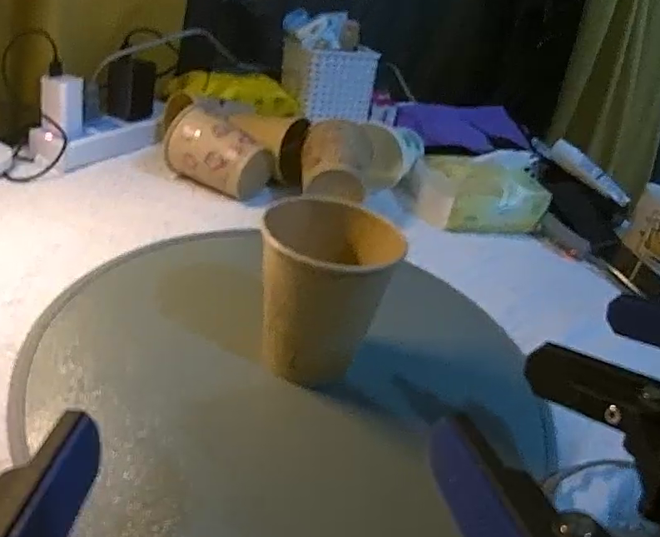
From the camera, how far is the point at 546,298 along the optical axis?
414 millimetres

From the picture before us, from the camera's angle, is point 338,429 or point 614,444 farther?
point 614,444

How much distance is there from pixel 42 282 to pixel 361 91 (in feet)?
1.535

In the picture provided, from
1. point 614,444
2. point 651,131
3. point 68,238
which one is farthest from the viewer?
point 651,131

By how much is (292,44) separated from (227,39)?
12.0cm

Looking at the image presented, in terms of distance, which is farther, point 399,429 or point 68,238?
point 68,238

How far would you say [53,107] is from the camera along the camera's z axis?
438 mm

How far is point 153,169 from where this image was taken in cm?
48.1

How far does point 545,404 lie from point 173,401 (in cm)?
22.7

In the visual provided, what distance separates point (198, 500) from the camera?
0.199 meters

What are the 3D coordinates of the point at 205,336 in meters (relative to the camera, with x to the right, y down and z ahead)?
(-0.072, 0.040, 0.289)

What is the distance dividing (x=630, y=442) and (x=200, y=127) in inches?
16.21

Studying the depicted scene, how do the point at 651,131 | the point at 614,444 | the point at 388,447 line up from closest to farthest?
the point at 388,447 → the point at 614,444 → the point at 651,131

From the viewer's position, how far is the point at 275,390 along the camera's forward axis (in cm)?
26.5

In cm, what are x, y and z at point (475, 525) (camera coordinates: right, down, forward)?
(3.1, 5.1, 9.2)

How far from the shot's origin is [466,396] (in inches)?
11.42

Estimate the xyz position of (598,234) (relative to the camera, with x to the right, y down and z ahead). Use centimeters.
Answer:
(30.8, -4.1, 52.4)

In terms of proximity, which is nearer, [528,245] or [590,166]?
[528,245]

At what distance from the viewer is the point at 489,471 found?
0.093 metres

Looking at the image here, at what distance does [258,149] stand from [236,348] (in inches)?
8.19

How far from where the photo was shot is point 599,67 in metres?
1.025

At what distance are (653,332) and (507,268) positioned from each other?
0.259 meters

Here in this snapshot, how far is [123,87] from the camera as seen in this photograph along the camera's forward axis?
493mm
